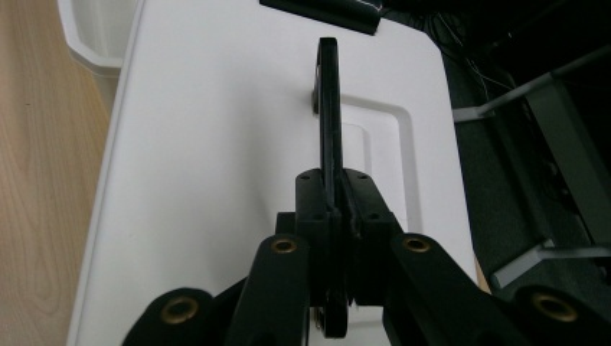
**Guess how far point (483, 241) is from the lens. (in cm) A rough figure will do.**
137 cm

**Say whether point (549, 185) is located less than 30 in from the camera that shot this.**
no

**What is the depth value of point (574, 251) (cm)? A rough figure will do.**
131 cm

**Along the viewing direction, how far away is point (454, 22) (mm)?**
1761 mm

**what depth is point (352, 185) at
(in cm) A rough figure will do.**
10 cm

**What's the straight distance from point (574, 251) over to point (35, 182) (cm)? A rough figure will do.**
174 cm

